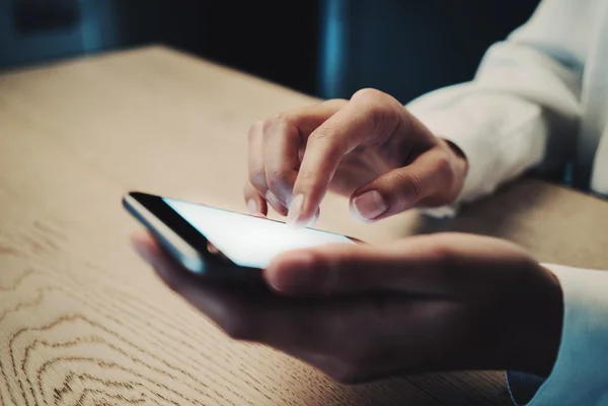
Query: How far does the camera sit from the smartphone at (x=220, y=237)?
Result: Roughly 43.9 cm.
